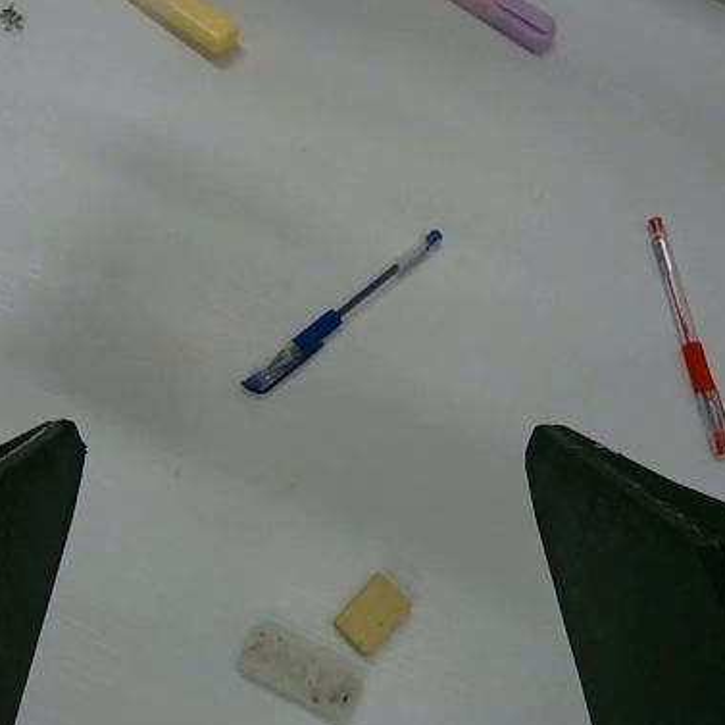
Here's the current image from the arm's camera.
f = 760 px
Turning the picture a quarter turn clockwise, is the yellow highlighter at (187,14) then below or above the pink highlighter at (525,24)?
above
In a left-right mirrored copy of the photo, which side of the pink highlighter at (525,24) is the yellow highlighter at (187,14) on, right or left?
right
